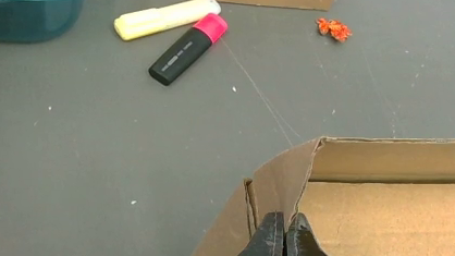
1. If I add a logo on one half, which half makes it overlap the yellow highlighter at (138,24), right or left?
left
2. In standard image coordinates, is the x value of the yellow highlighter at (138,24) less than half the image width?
yes
